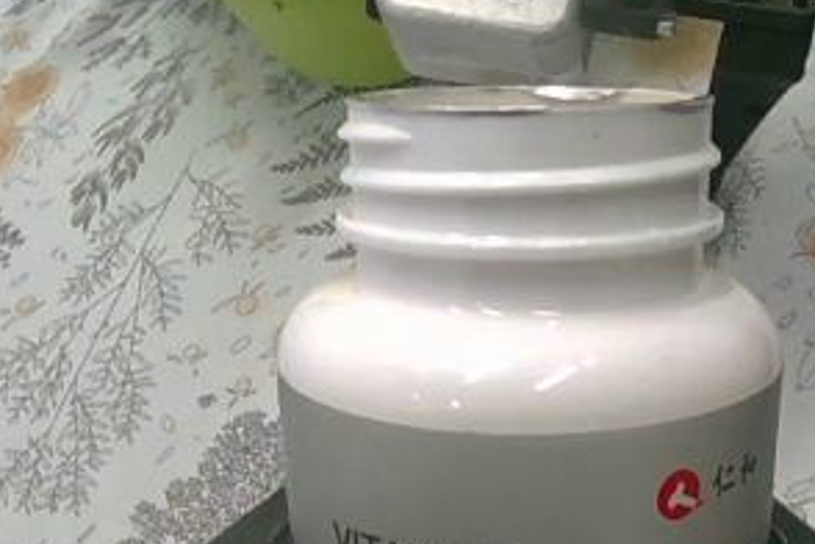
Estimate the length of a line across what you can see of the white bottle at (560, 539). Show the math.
Actual size: about 4.5 cm
Opposite edges: (295, 539), (766, 539)
Size in pixels = 766 - 295 = 471 px
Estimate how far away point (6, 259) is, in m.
0.45
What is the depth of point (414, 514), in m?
0.09
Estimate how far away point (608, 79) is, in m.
0.23
